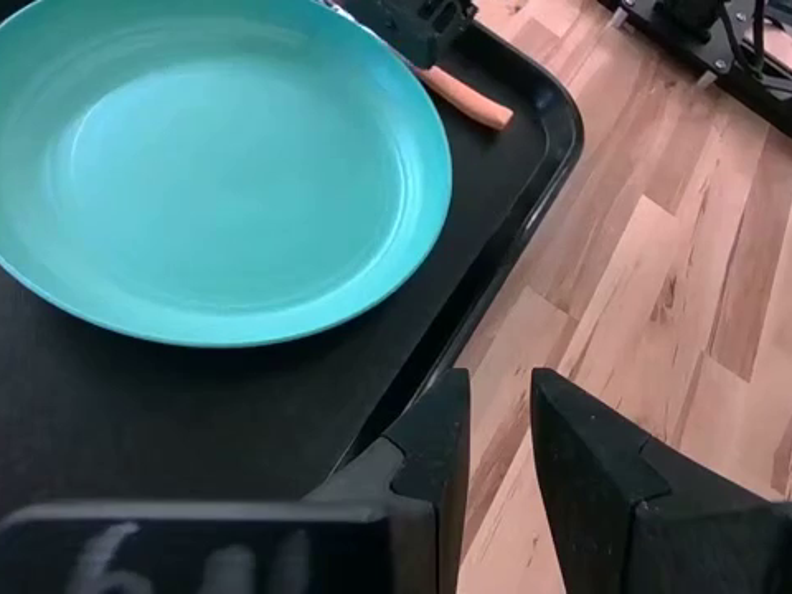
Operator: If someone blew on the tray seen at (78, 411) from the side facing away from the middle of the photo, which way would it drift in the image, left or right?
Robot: right
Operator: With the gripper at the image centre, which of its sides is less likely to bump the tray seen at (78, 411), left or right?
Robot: right
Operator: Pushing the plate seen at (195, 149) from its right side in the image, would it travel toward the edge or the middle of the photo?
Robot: the edge
